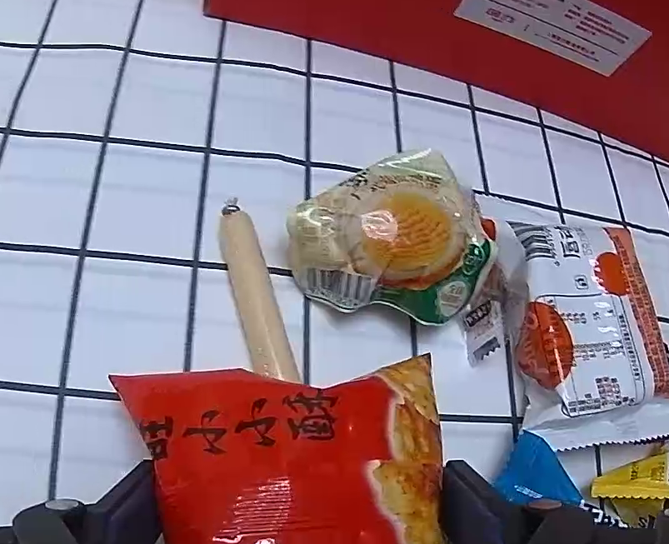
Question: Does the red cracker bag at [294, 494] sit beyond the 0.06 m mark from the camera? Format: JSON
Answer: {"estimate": true}

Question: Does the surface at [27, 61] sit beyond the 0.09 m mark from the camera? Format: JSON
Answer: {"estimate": true}

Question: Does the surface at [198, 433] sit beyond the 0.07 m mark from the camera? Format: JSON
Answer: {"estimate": true}

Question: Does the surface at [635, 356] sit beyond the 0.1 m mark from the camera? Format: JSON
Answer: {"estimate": true}

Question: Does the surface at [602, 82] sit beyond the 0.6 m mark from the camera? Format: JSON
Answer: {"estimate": false}

